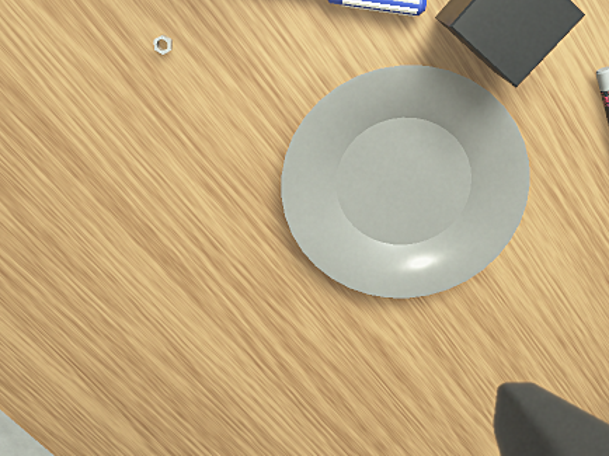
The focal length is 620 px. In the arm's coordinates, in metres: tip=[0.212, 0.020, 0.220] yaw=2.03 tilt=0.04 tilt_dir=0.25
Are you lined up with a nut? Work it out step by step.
Nut: at (157, 47)
Spot straight below the gripper: (307, 62)
Error right in the image ≈ -0.086 m
Error up in the image ≈ 0.008 m
Image right, in the arm's axes = (cos(yaw), sin(yaw)) = (cos(2.03), sin(2.03)) = (-0.443, 0.896)
Image up, in the arm's axes = (-sin(yaw), cos(yaw)) = (-0.896, -0.443)
Move = error right * image right + error up * image up = -0.086 * (-0.443, 0.896) + 0.008 * (-0.896, -0.443) = (0.031, -0.081) m
Target = tip + move = (0.212, 0.020) + (0.031, -0.081) = (0.243, -0.061) m
Distance to move = sqrt(0.031^2 + (-0.081)^2) = 0.087 m
Lined up (within 0.02 m)? 0.087 >= 0.02, so no
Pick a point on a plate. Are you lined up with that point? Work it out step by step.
Plate: at (406, 181)
Spot straight below the gripper: (307, 62)
Error right in the image ≈ 0.064 m
Error up in the image ≈ -0.074 m
Image right, in the arm's axes = (cos(yaw), sin(yaw)) = (cos(2.03), sin(2.03)) = (-0.443, 0.896)
Image up, in the arm's axes = (-sin(yaw), cos(yaw)) = (-0.896, -0.443)
Move = error right * image right + error up * image up = 0.064 * (-0.443, 0.896) + (-0.074) * (-0.896, -0.443) = (0.038, 0.090) m
Target = tip + move = (0.212, 0.020) + (0.038, 0.090) = (0.250, 0.110) m
Distance to move = sqrt(0.038^2 + 0.090^2) = 0.098 m
Lined up (within 0.02 m)? 0.098 >= 0.02, so no
